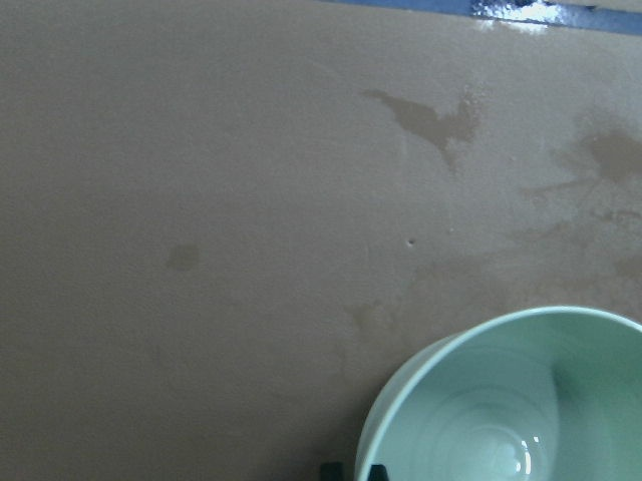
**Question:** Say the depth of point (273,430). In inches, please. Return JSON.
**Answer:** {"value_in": 6.4}

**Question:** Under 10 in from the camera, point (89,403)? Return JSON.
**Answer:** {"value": true}

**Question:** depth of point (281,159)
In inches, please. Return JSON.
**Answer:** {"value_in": 6.7}

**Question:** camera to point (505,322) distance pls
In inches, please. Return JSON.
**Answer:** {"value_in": 6.6}

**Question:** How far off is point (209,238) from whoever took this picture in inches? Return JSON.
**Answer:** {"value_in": 6.5}

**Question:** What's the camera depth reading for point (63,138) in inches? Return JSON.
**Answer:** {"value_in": 6.4}

